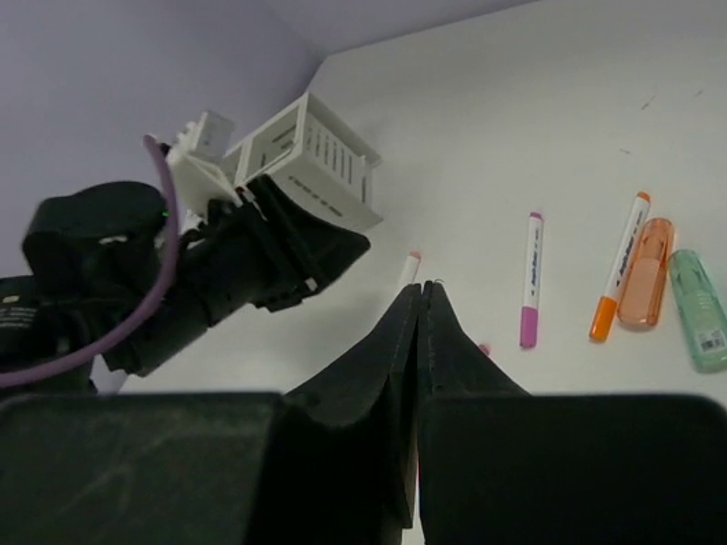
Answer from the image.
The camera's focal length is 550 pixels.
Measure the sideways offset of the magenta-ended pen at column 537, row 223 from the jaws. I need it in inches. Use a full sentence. Compared with the fingertips, the magenta-ended pen at column 537, row 223 sits off to the side by 3 inches right.
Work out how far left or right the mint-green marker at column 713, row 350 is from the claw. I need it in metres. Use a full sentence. With respect to the gripper tips, the lateral displacement of the mint-green marker at column 713, row 350 is 0.17 metres right.
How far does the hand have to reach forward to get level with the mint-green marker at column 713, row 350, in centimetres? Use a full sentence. Along the tool axis, the mint-green marker at column 713, row 350 sits beyond the tool tip by 7 centimetres.
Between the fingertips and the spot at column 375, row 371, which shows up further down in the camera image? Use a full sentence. In the camera image, the spot at column 375, row 371 appears further down.
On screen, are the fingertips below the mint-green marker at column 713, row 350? No.
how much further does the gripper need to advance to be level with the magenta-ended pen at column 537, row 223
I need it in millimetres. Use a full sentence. Along the tool axis, the magenta-ended pen at column 537, row 223 sits beyond the tool tip by 224 millimetres.
